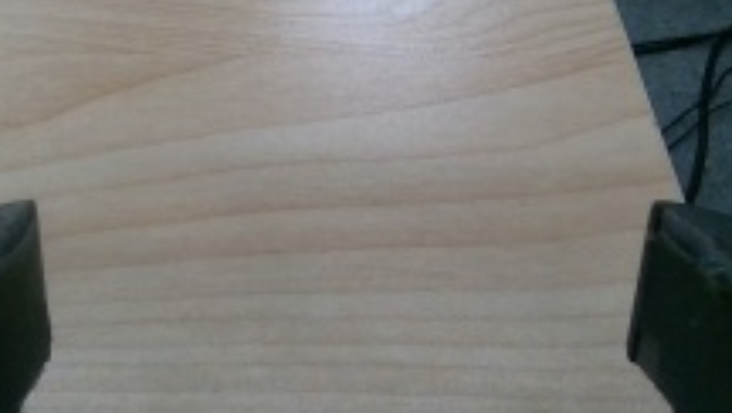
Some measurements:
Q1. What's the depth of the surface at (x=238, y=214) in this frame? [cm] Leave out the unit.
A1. 13.9

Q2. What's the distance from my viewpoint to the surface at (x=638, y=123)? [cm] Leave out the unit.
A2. 15.8

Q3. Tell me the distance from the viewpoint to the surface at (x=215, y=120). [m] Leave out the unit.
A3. 0.153

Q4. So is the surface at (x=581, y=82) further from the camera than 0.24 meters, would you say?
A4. No.

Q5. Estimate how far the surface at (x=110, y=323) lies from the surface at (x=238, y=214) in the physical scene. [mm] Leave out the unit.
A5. 31

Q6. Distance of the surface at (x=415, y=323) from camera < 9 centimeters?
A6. No.

